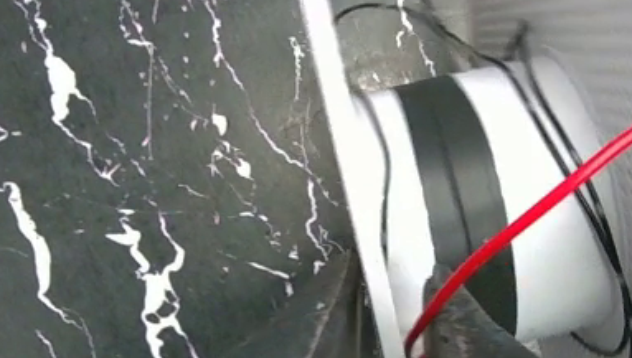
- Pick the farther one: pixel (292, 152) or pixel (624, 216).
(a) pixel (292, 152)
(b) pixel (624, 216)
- (a)
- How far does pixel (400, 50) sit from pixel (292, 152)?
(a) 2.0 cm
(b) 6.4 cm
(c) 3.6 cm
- (b)
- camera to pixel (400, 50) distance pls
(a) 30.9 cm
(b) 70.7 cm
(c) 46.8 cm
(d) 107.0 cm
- (a)
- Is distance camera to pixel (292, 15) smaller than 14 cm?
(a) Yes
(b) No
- (b)
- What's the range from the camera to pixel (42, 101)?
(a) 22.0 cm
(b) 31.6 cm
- (b)
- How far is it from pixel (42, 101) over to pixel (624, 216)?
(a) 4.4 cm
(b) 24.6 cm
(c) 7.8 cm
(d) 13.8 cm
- (b)
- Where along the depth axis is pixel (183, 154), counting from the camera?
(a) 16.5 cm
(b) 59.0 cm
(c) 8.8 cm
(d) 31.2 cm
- (d)
